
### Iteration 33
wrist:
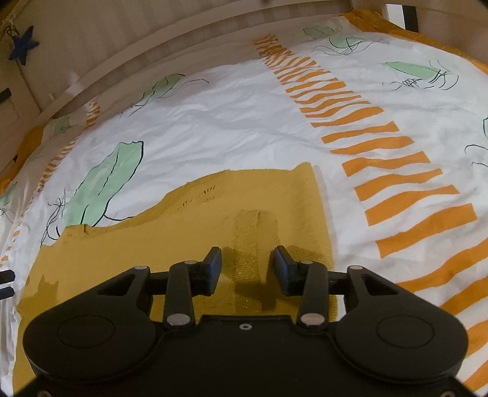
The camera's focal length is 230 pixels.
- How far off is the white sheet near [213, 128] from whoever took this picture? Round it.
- 31 cm
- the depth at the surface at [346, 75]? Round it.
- 32 cm
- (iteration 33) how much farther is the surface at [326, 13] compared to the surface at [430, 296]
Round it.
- 59 cm

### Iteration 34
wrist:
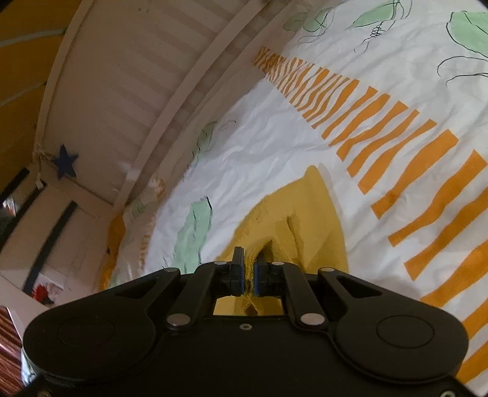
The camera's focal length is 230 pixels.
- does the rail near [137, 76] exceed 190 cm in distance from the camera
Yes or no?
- no
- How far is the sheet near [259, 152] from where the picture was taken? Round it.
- 39 cm
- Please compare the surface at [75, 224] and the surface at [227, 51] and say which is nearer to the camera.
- the surface at [227, 51]
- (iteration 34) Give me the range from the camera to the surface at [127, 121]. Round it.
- 104 cm
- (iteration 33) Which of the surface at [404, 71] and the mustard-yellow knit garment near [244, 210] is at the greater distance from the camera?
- the surface at [404, 71]
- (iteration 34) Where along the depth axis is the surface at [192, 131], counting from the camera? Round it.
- 101 cm
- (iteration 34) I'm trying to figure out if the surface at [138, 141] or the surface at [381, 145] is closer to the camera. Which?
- the surface at [381, 145]
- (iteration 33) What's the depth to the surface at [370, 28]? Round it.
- 54 cm
